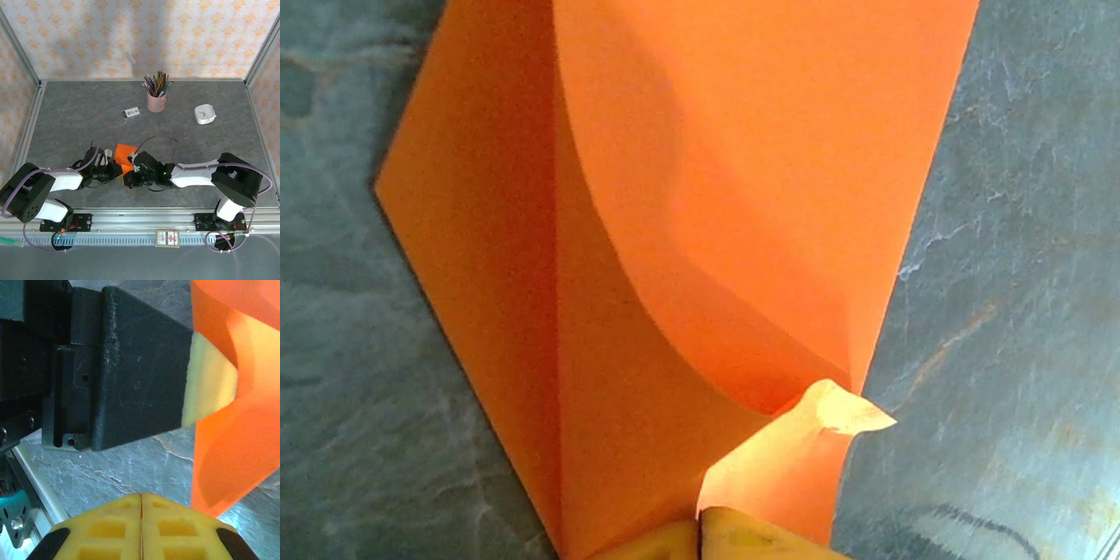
the paper at (x=726, y=169) vertical displacement from end effector boresight, wrist camera ... up 5.3 centimetres
jaw tips to the paper at (x=726, y=169) forward along the approach axis ... 1.3 centimetres
